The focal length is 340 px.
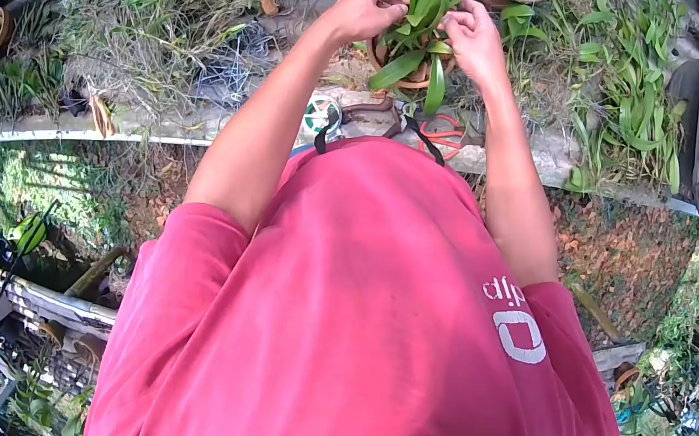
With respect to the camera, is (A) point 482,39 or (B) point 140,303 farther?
(A) point 482,39

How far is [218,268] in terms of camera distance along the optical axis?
26.1 cm

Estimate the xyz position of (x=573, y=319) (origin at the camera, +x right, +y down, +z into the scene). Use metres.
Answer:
(0.236, 0.110, 0.292)

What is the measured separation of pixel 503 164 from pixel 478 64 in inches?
5.19

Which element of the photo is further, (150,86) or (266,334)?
(150,86)

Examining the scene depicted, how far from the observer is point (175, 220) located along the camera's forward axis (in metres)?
0.28

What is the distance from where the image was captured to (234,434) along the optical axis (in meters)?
0.15

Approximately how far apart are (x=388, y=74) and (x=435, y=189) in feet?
0.69

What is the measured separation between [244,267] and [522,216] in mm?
316

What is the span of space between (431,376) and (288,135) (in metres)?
0.28

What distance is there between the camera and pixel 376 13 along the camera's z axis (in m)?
0.36

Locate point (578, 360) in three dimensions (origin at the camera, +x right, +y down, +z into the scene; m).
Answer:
(0.198, 0.126, 0.227)

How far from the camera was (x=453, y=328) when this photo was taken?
0.711 ft

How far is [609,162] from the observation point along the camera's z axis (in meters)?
0.71

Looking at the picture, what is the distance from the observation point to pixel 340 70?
2.194ft

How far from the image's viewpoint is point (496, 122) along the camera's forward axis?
0.39m

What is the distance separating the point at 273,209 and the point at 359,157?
123mm

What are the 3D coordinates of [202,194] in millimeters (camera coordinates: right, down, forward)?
(-139, -21, 302)

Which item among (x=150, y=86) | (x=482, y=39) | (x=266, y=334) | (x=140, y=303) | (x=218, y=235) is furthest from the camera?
(x=150, y=86)

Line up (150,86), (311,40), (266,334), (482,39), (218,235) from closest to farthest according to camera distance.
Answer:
(266,334)
(218,235)
(311,40)
(482,39)
(150,86)

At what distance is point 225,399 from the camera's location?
163 millimetres

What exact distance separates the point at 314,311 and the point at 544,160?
77.4 centimetres

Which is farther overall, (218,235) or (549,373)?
(218,235)
